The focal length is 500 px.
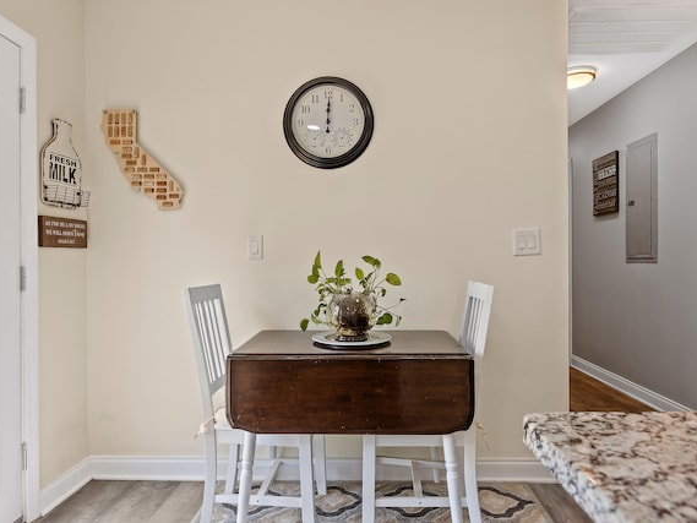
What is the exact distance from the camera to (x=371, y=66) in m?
2.32

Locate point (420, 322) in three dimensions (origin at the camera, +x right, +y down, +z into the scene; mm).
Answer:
(336, 285, 2310)

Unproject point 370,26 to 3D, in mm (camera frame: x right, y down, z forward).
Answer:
(103, -1097, 2315)

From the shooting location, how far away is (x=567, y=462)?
50 centimetres

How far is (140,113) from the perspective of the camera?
238 cm

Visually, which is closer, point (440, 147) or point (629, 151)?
point (440, 147)

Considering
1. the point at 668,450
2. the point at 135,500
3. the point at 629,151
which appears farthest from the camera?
the point at 629,151

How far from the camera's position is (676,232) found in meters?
3.16

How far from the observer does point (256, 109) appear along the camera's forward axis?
2344 mm

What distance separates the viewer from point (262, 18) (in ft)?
7.68

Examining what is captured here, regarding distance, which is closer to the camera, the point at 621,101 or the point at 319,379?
the point at 319,379

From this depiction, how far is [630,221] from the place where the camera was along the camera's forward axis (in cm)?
367

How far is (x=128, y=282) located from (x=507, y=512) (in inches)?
77.5

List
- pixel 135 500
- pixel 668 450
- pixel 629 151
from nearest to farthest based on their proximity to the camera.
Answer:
pixel 668 450 < pixel 135 500 < pixel 629 151

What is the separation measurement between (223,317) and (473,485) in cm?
121

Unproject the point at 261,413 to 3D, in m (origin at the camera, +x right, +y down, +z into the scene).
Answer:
(-0.30, 0.52, 1.71)

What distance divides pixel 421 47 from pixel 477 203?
77 centimetres

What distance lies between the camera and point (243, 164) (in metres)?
2.35

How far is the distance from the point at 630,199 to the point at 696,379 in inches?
53.9

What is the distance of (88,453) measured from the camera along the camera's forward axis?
7.78ft

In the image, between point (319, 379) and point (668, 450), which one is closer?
point (668, 450)

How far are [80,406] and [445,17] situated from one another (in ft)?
8.16

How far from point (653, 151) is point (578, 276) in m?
1.47
